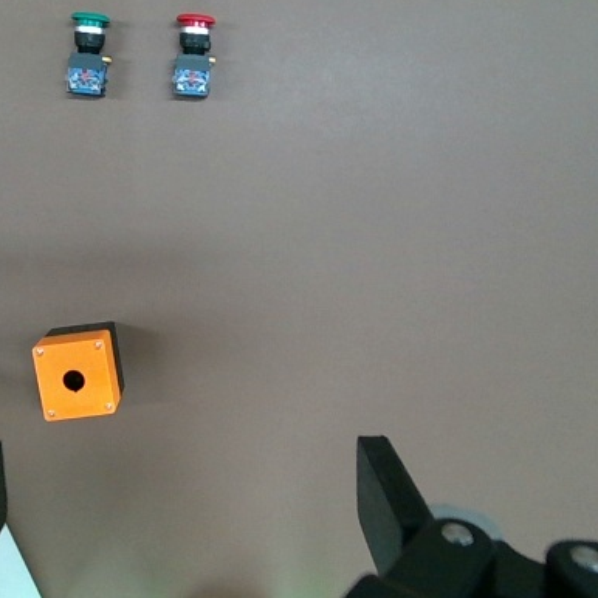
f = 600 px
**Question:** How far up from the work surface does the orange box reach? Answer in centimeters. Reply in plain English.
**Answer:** It stands 6.4cm high.

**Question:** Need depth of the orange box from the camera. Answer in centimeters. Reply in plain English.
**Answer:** It's about 58.9cm away.

